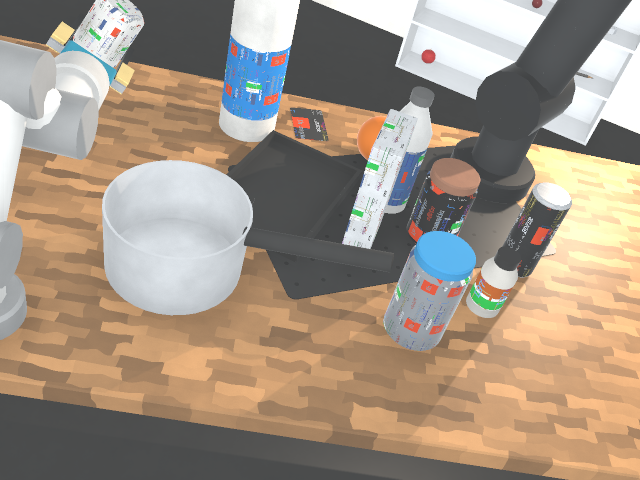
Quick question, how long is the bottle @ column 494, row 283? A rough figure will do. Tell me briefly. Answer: around 10cm
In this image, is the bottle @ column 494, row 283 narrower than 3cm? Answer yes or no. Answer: no
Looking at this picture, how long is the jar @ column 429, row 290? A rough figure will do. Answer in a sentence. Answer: My estimate is 15cm.
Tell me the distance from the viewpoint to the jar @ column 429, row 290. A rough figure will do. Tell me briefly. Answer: Depth: 79cm.
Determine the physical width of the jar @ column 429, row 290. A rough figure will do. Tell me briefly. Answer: 7cm
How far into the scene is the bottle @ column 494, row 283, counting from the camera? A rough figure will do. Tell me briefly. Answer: Maybe 89cm.
